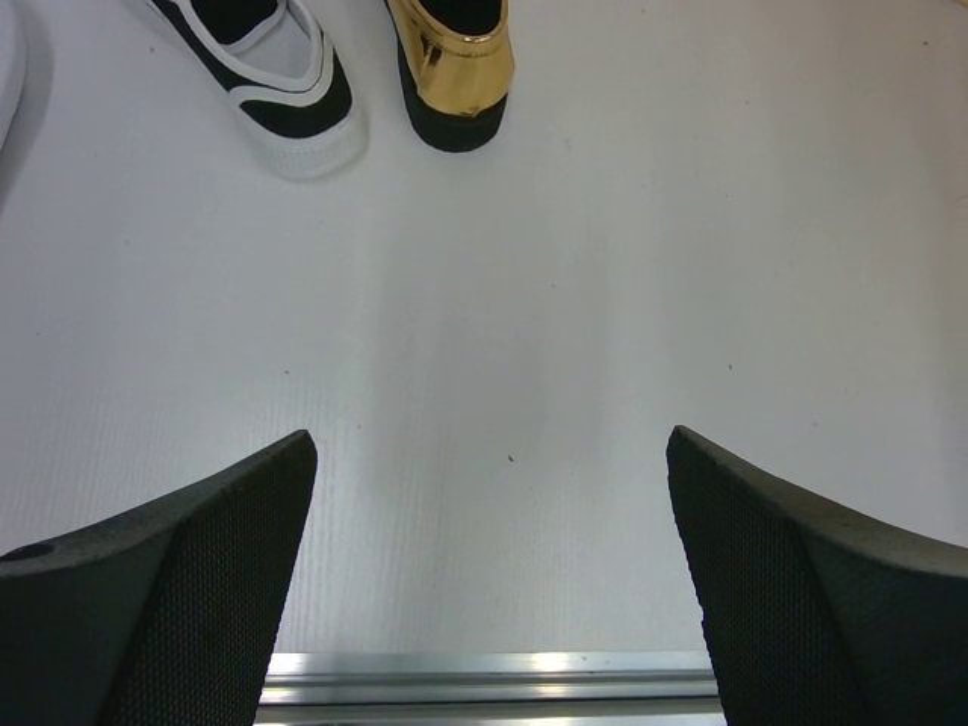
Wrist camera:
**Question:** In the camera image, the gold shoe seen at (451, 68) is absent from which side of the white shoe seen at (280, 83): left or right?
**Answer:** left

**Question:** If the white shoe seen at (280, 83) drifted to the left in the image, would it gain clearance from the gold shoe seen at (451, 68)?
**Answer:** yes

